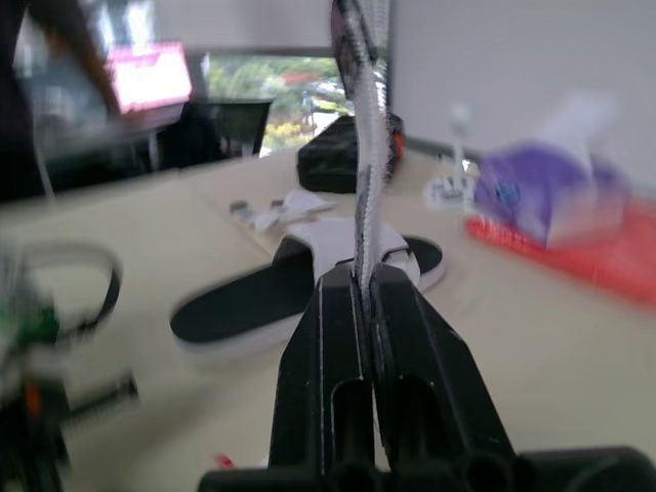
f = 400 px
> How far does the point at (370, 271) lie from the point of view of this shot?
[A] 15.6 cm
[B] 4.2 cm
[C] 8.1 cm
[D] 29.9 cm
C
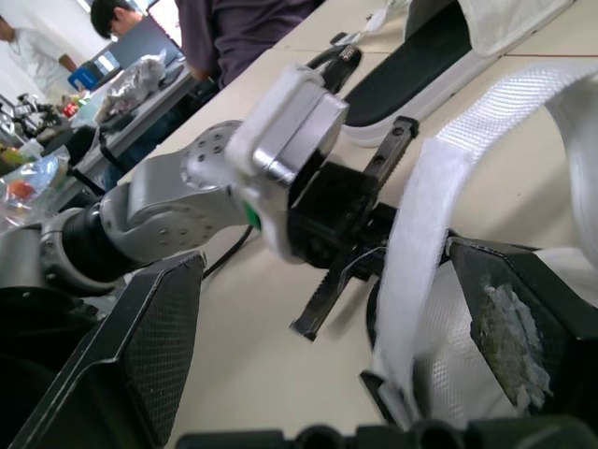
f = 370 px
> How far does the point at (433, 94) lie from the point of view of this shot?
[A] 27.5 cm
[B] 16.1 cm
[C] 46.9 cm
A
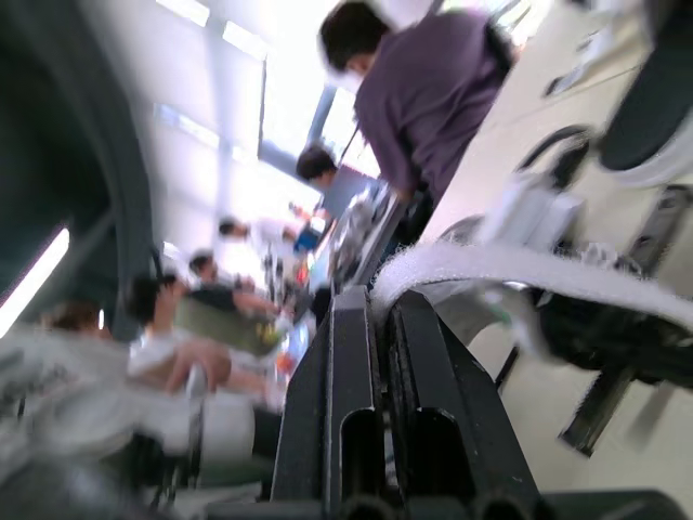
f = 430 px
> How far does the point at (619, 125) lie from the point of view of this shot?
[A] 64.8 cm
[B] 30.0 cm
B
